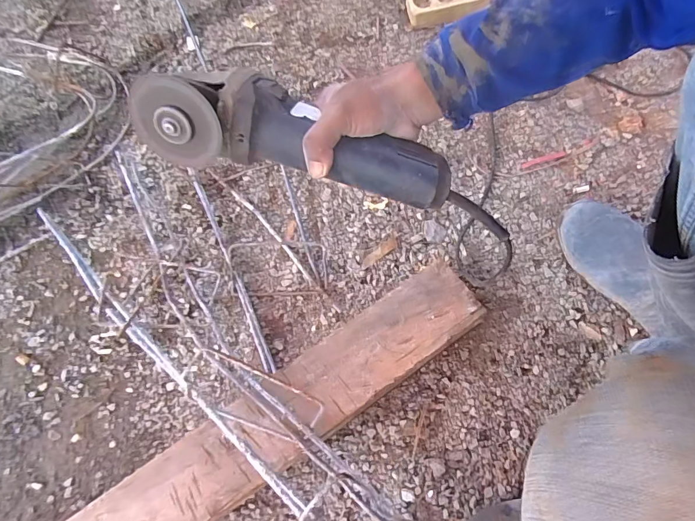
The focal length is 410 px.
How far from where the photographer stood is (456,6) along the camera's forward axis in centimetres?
77.7

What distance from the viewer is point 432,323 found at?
0.517 metres

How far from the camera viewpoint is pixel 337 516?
49.4 centimetres

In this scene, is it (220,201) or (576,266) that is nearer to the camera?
(576,266)

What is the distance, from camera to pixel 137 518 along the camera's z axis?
476mm

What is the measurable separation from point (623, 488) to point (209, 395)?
52.8cm

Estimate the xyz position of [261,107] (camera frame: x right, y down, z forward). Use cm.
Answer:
(-7.2, -13.1, 35.9)

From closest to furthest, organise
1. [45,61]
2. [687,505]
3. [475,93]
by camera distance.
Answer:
[687,505] → [475,93] → [45,61]

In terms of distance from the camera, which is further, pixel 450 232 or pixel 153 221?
pixel 153 221

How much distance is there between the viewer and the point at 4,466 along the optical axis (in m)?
0.571

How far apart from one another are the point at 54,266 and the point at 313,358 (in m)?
0.456

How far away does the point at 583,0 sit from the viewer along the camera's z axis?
285 mm

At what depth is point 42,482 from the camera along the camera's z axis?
559 mm

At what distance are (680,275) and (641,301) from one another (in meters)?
0.214

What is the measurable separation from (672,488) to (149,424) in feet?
1.939

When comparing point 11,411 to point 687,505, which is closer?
point 687,505

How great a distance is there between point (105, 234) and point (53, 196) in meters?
0.118

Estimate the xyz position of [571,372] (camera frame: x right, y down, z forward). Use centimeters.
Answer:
(29.8, 14.9, 51.9)

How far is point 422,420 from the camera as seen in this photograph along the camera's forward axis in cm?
51.7

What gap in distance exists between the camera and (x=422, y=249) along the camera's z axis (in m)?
0.618

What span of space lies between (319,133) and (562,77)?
8.25 inches

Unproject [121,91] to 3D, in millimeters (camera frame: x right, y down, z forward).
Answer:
(-418, -317, 812)

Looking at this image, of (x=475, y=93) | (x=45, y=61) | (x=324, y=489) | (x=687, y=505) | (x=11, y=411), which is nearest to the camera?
(x=687, y=505)
